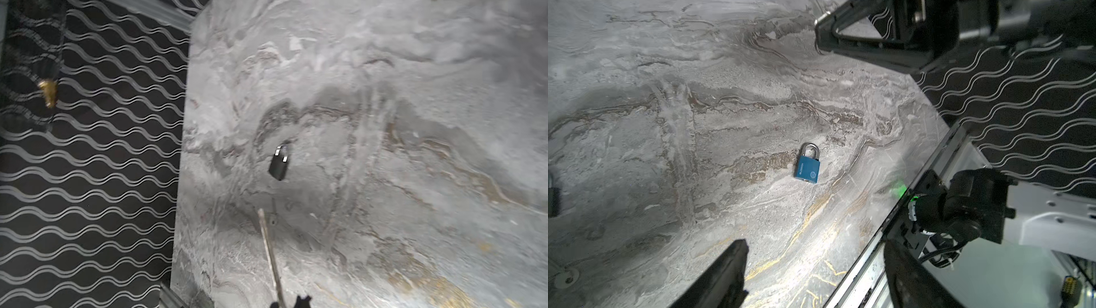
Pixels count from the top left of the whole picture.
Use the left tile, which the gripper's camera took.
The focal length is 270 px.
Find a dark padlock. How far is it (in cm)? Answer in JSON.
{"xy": [278, 166], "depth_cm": 40.6}
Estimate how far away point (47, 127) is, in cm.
62.2
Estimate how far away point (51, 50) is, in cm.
63.0
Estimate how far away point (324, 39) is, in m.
0.371
